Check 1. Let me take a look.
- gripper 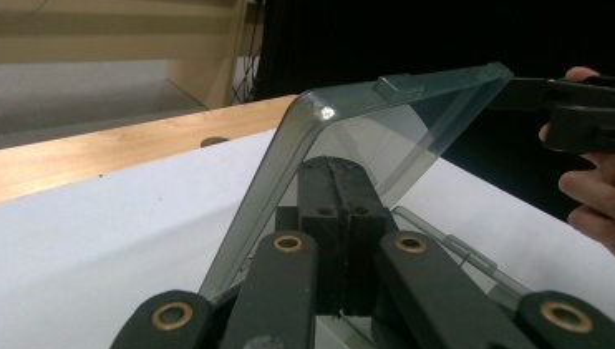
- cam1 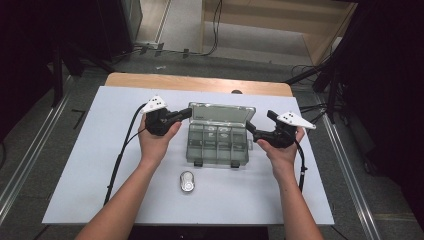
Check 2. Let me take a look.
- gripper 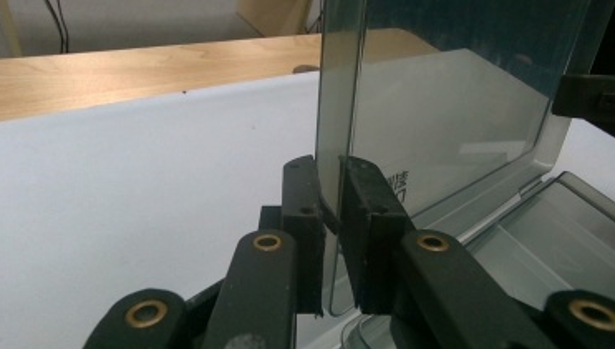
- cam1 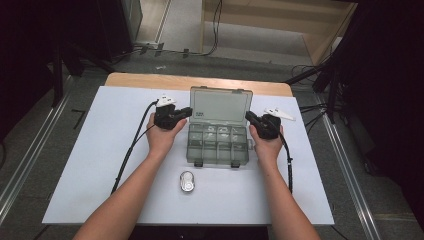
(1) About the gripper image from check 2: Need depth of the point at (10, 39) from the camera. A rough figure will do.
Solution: It's 1.1 m away.
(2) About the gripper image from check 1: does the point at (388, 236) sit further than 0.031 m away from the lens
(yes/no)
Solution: yes
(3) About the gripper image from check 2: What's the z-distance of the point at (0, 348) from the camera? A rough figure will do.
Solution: Estimated at 0.1 m.
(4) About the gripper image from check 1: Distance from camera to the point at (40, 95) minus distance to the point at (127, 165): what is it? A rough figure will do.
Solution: Approximately 1.3 m.
